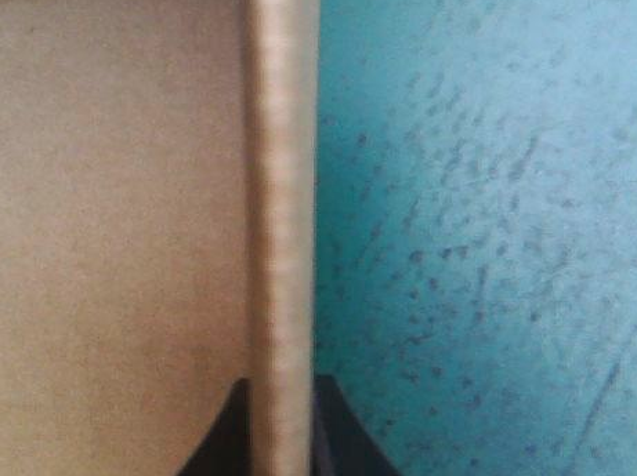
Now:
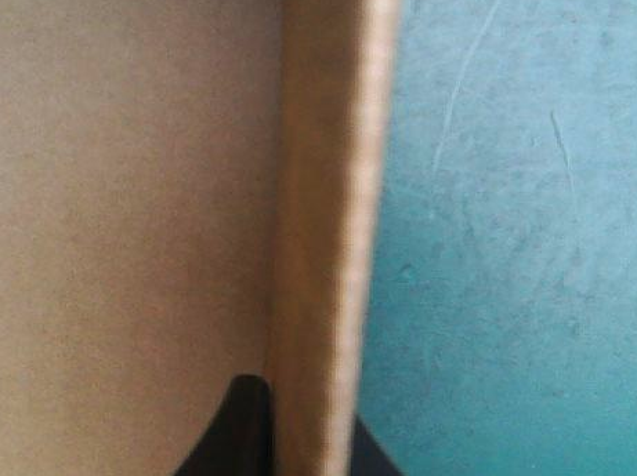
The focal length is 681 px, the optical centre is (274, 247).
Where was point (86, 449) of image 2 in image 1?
out of view
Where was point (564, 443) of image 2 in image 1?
out of view
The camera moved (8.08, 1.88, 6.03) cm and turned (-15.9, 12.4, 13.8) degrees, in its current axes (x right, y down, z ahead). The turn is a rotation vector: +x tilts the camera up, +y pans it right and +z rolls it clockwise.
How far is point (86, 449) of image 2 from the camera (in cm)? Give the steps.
Same point in image 1: out of view, so can't triangulate
Depth ~ 17.1 cm
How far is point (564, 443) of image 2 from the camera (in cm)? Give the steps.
Same point in image 1: out of view, so can't triangulate
Depth ~ 17.7 cm
